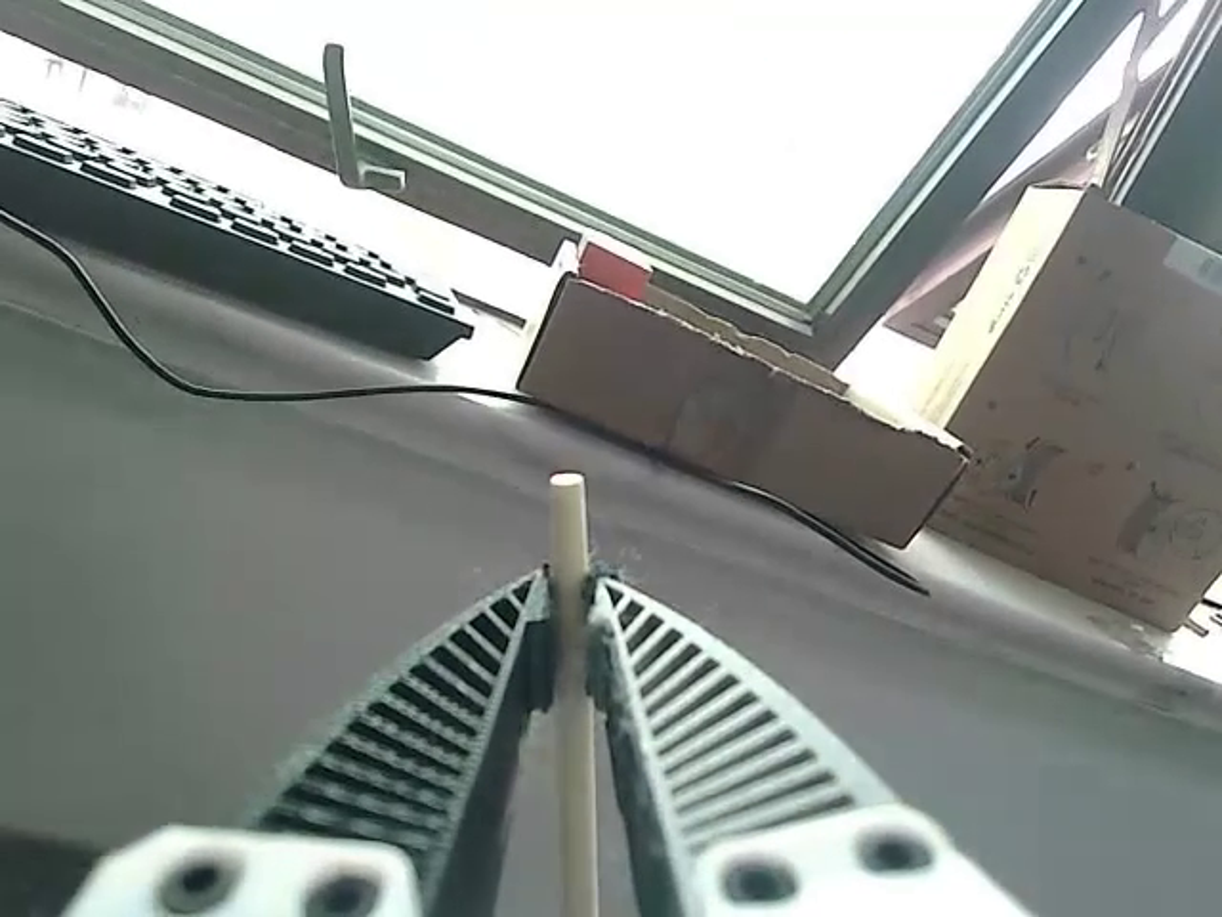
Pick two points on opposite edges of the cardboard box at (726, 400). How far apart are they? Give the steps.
Physical span ≈ 18.1 cm
Opposite edges: (545, 322), (943, 494)
Apparent span = √((943 - 545)² + (494 - 322)²) = 434 px
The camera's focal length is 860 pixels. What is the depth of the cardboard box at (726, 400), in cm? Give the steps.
Distance from the camera = focal length · physical span / apparent span = 860 · 18.1 / 434 = 35.9 cm
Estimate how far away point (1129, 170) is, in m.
0.537
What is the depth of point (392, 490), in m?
0.357
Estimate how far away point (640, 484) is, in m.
0.343
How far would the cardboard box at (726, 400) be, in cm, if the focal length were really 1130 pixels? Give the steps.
Distance from the camera = focal length · physical span / apparent span = 1130 · 18.1 / 434 = 47.1 cm
